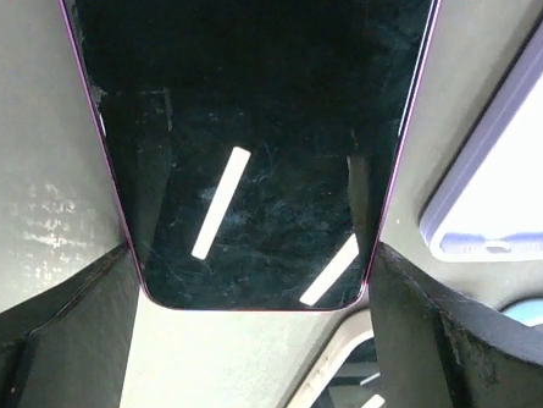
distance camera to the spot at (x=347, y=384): 236 millimeters
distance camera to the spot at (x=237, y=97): 103 millimeters
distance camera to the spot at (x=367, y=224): 131 millimeters
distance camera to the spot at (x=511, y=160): 160 millimeters
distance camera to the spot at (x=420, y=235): 183 millimeters
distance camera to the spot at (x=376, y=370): 234 millimeters
